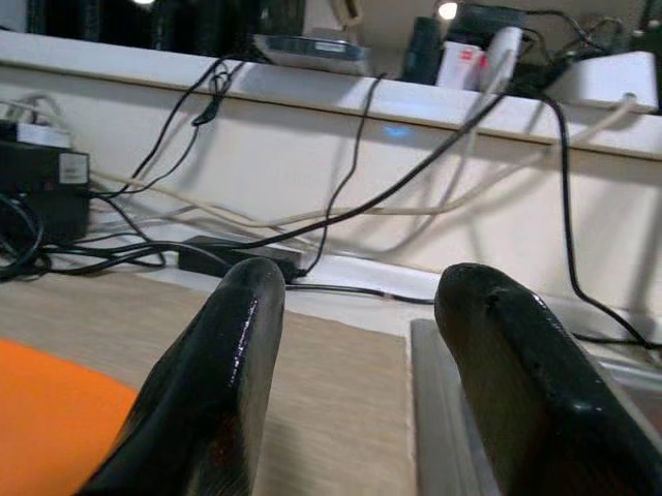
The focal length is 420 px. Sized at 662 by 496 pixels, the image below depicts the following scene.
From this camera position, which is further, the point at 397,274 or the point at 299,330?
the point at 397,274

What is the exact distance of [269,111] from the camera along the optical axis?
19.38 inches

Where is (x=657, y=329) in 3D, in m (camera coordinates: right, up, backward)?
(0.350, -0.094, -0.442)

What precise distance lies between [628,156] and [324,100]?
328 mm

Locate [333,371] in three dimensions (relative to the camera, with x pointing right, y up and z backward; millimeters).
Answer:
(1, -91, -290)

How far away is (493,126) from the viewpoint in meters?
0.424

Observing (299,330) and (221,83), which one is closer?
(299,330)

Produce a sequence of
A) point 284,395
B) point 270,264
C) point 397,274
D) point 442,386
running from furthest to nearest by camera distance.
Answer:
1. point 397,274
2. point 442,386
3. point 284,395
4. point 270,264

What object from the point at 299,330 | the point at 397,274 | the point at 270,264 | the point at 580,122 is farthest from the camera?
the point at 397,274

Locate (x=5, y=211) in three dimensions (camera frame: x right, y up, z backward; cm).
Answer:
(-30.0, 2.8, -38.0)

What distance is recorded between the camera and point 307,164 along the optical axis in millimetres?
491

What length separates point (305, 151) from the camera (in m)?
0.490

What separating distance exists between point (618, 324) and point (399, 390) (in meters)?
0.314

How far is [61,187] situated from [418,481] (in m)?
0.479

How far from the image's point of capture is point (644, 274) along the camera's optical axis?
452 mm

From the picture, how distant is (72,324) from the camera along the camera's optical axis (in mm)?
289

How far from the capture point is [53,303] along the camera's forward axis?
32.0 cm

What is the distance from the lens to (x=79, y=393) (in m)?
0.204

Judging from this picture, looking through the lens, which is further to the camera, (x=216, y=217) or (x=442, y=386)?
(x=216, y=217)

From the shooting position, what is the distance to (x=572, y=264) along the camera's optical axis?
38.0 centimetres

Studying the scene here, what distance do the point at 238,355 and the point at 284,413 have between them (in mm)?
186

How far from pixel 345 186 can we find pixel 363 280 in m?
0.112

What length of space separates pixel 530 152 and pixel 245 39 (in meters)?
0.360
